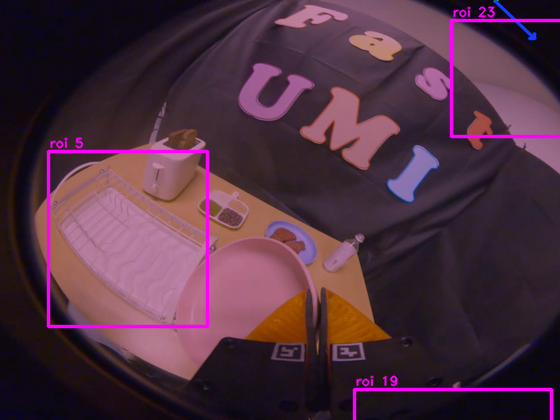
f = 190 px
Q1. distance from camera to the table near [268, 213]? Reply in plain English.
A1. Roughly 74.5 centimeters from the viewpoint.

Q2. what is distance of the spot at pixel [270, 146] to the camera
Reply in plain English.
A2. Around 79.5 centimeters.

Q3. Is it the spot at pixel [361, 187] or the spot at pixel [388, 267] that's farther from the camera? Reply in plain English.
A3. Probably the spot at pixel [388, 267].

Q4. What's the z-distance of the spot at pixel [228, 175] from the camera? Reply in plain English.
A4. Close to 89.8 centimeters.

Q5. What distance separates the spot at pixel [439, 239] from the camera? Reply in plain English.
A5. 74.1 centimeters, roughly.

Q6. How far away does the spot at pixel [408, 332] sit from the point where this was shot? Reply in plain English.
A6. 62.3 centimeters or so.

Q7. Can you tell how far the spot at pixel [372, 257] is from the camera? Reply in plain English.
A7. Close to 91.9 centimeters.

